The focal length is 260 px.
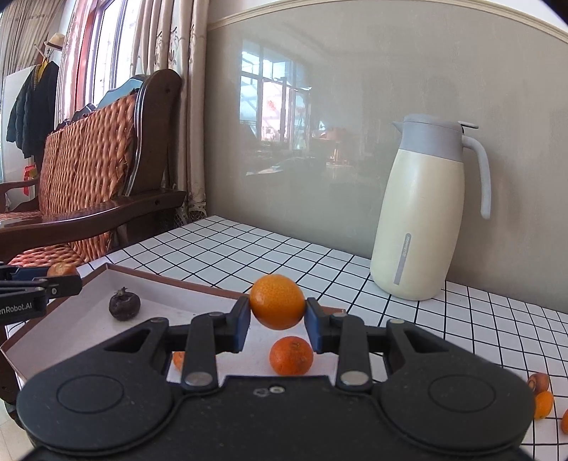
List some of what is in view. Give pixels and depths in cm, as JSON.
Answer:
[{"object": "box", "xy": [71, 319], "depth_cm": 25.6}, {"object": "orange", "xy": [277, 301], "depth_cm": 13.3}, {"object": "dark fruit", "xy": [124, 305], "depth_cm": 28.7}, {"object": "checkered table", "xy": [270, 248], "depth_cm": 52.6}, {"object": "cream thermos jug", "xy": [426, 220], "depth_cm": 32.2}]

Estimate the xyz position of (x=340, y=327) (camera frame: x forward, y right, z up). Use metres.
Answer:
(0.096, 0.024, -0.033)

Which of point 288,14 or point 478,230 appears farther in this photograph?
point 288,14

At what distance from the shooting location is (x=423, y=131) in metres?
0.298

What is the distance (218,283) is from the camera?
1.309 ft

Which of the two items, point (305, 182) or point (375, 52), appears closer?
point (375, 52)

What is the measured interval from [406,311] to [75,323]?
462 millimetres

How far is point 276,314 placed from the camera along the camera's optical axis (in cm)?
13.1

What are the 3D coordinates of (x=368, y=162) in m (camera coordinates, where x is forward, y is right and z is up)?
(0.482, 0.179, 0.154)

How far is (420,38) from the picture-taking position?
334 mm

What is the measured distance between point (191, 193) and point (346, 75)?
502mm

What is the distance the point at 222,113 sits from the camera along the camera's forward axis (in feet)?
2.081

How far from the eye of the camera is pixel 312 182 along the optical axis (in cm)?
56.1

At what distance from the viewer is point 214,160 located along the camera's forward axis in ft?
2.281

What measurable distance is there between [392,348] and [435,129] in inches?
13.00

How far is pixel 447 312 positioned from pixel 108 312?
1.617 feet

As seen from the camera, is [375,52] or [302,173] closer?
[375,52]

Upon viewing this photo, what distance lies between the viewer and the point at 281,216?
24.80 inches
